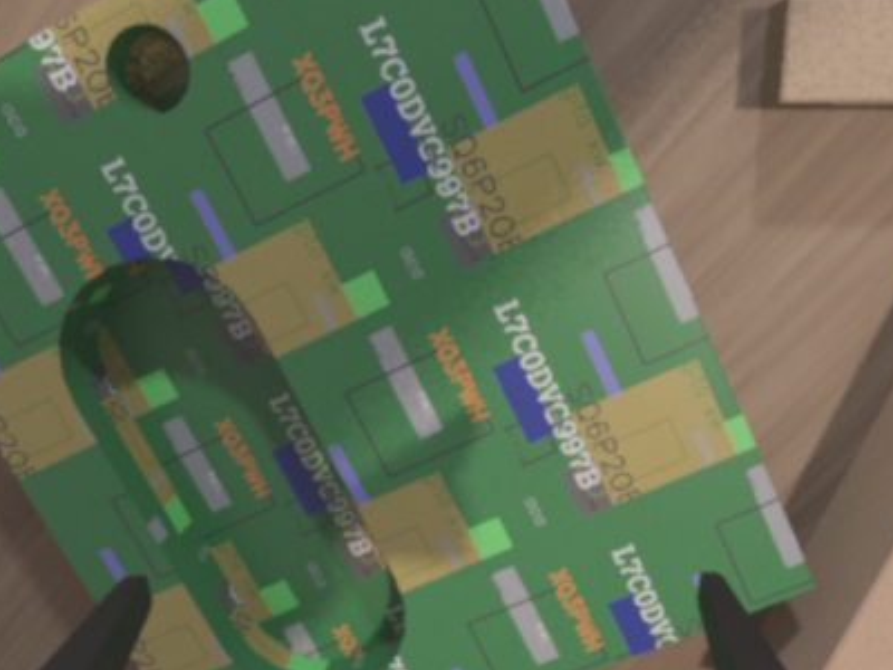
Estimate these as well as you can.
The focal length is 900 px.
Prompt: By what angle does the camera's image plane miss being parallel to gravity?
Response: 77°

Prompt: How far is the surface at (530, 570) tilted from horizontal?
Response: 0°

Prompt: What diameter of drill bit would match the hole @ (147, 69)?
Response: 1.9 centimeters

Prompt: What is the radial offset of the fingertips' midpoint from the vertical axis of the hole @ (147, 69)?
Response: 10.2 centimeters

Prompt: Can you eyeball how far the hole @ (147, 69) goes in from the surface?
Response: 1.8 centimeters

